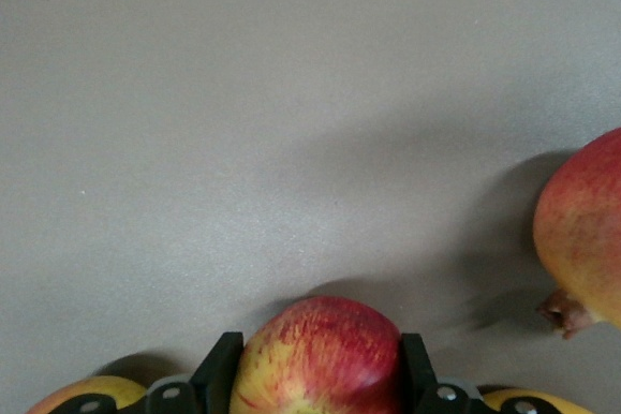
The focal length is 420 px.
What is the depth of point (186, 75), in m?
0.195
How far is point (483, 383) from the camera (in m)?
0.187
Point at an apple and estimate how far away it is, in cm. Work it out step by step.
Position in the image: (315, 393)
Opposite edges: (236, 379), (399, 379)
Apparent size = 399 − 236 = 163 px
True size ≈ 5.3 cm
Distance = focal length × true size / apparent size = 420 × 5.3 / 163 = 13.7 cm
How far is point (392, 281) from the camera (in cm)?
18.9
